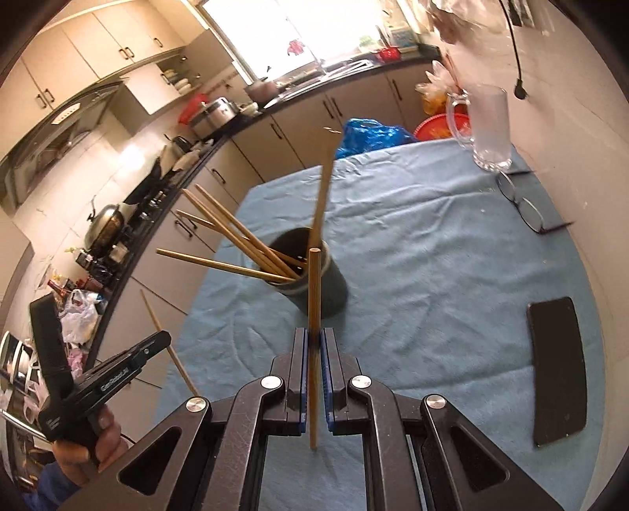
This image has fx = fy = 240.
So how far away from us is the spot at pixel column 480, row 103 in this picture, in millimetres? about 239 mm
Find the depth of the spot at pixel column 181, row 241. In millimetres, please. about 1073 mm
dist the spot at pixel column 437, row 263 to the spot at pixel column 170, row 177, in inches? about 66.6 in
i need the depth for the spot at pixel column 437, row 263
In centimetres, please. about 28.7 cm
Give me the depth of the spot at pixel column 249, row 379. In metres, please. about 0.313 m
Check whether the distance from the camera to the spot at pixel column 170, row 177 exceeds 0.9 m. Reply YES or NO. YES
